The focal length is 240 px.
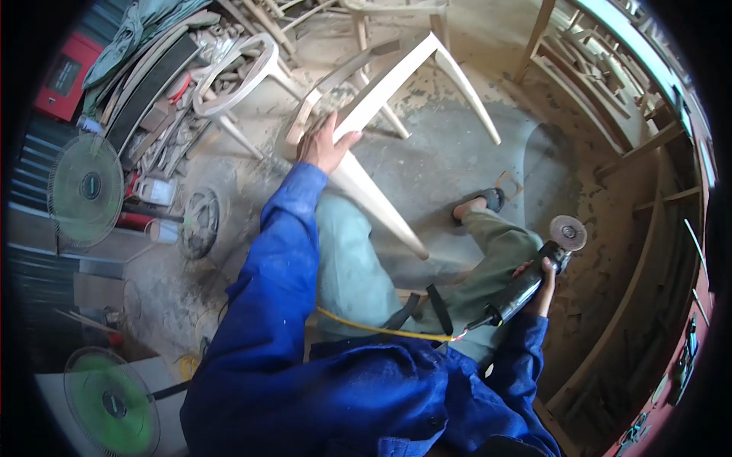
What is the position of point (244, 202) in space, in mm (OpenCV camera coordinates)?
(-661, -204, 1154)

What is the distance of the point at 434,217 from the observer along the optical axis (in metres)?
0.956

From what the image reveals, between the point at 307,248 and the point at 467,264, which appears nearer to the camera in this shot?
the point at 307,248

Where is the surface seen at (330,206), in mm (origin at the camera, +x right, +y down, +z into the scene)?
(-78, -73, 511)

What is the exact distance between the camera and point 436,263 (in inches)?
36.75

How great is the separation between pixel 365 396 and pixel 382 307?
0.294 meters

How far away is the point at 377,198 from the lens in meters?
0.523

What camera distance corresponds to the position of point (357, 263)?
484 mm

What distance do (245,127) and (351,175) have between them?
1259mm

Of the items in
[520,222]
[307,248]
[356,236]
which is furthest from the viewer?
[520,222]

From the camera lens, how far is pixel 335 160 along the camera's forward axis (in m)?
0.382

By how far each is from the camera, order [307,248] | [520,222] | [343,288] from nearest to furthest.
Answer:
[307,248]
[343,288]
[520,222]

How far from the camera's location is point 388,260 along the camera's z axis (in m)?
0.991

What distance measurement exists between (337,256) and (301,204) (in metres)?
0.155

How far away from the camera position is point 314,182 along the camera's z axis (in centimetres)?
36.1

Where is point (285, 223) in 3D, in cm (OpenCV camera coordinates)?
(-12.1, -2.4, 34.2)

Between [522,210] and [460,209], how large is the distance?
12.76 inches

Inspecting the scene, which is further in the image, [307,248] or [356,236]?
[356,236]

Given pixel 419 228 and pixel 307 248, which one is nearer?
pixel 307 248

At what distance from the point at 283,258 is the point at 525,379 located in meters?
0.492

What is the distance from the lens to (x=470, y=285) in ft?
1.540

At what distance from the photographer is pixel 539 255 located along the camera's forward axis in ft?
1.369

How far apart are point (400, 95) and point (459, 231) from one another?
2.470ft
